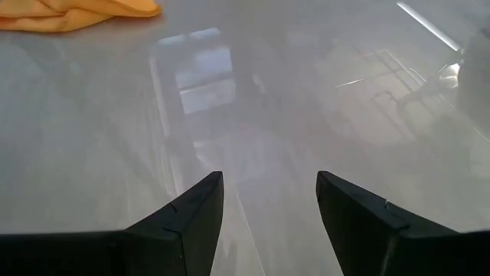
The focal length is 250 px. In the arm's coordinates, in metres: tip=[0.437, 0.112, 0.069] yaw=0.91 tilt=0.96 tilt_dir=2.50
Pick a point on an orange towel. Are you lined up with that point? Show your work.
Orange towel: at (36, 15)
Going straight down, the gripper lands at: (267, 225)
Gap right in the picture ≈ -0.257 m
Gap up in the picture ≈ 0.231 m
Picture right, in the arm's axes = (cos(yaw), sin(yaw)) = (cos(0.91), sin(0.91)) = (0.614, 0.790)
Picture up, in the arm's axes = (-sin(yaw), cos(yaw)) = (-0.790, 0.614)
Move = gap right · picture right + gap up · picture up = -0.257 · (0.614, 0.790) + 0.231 · (-0.790, 0.614) = (-0.340, -0.061) m
Target = tip + move = (0.437, 0.112) + (-0.340, -0.061) = (0.097, 0.051) m
Distance to move = √((-0.340)² + (-0.061)²) = 0.345 m
Lined up (within 0.02 m)? 0.345 ≥ 0.02, so no
